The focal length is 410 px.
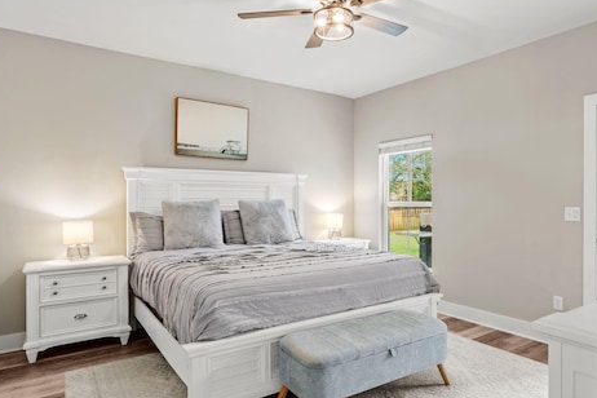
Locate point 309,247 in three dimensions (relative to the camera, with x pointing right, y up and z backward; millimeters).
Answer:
(111, -441, -3697)

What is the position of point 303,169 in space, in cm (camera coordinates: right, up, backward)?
(7, 36, -501)

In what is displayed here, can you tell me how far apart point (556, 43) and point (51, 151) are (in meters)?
4.32

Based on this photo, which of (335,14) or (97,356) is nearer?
(335,14)

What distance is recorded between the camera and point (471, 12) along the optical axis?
112 inches

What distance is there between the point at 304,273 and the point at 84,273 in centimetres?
186

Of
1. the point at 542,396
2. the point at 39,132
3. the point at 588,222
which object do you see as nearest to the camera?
the point at 542,396

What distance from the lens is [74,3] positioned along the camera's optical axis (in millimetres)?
2983

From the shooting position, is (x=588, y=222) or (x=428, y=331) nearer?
(x=428, y=331)

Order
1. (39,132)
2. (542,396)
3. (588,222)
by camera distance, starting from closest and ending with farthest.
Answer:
(542,396), (588,222), (39,132)

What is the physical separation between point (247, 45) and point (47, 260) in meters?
2.50

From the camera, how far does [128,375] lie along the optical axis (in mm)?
2878

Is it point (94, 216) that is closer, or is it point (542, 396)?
point (542, 396)

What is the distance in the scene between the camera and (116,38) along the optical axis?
3.59m

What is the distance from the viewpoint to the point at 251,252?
342cm

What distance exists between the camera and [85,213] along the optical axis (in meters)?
3.78

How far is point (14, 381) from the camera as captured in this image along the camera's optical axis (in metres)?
2.86

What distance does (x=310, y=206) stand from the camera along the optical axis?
16.6ft

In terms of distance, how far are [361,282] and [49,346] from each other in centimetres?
243

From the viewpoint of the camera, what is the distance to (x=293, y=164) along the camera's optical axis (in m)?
4.95

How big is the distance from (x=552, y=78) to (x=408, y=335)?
249 cm

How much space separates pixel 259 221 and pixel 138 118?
151cm

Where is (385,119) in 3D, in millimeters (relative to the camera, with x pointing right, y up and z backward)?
(1081, 974, -4906)
